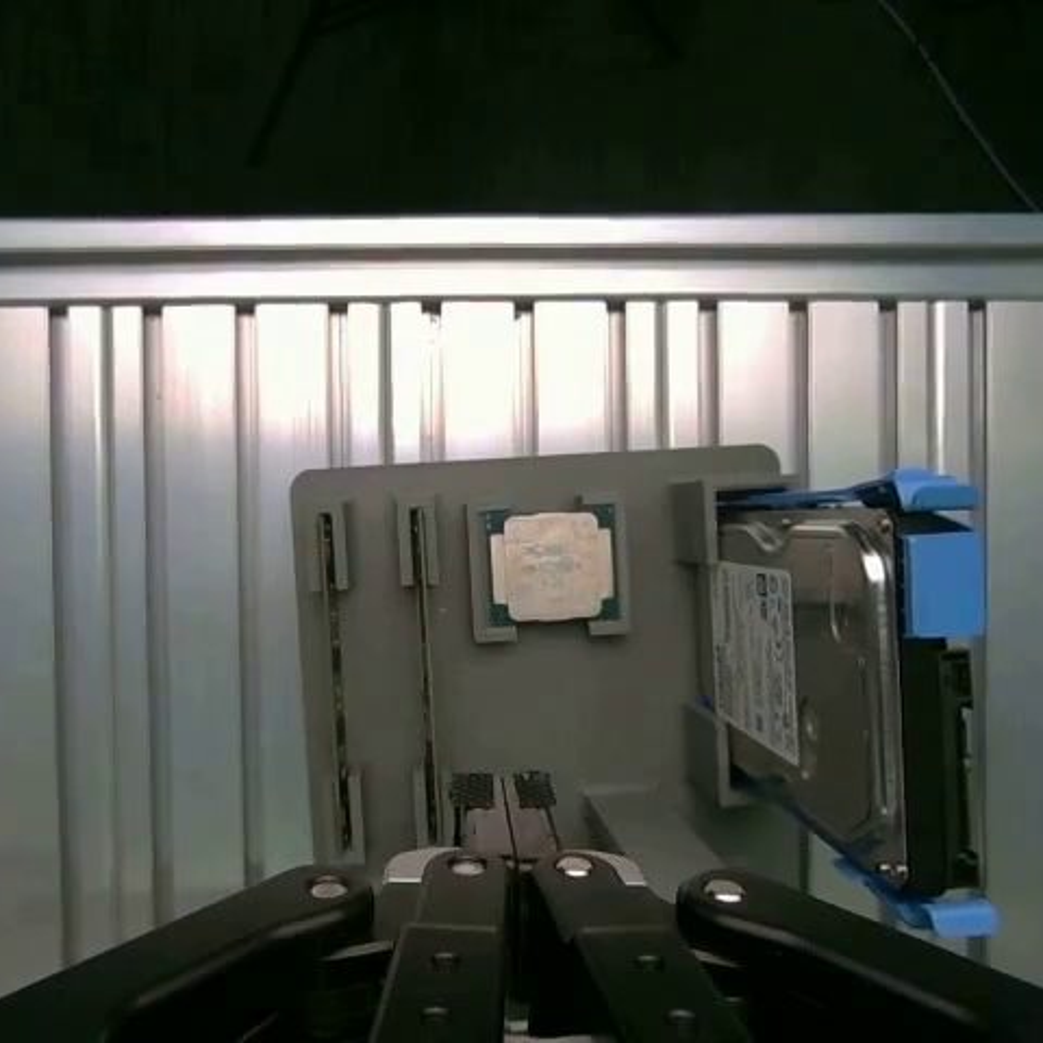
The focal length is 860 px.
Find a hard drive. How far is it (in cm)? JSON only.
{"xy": [848, 707], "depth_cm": 23.4}
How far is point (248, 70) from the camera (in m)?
1.16
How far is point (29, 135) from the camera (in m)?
1.18
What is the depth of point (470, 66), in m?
1.17
